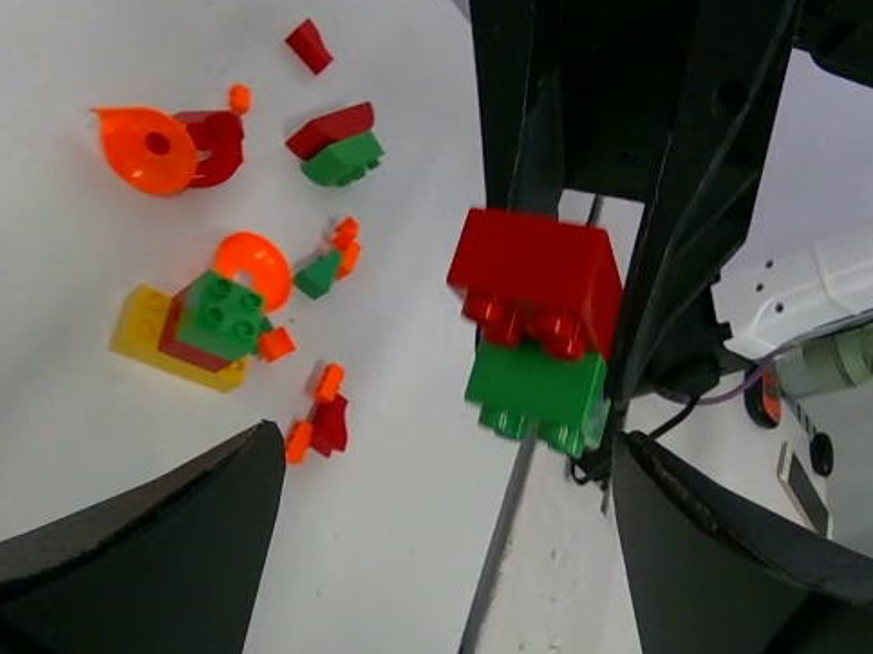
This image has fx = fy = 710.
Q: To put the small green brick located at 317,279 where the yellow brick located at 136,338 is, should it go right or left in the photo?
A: left
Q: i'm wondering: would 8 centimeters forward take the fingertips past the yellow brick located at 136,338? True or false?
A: False
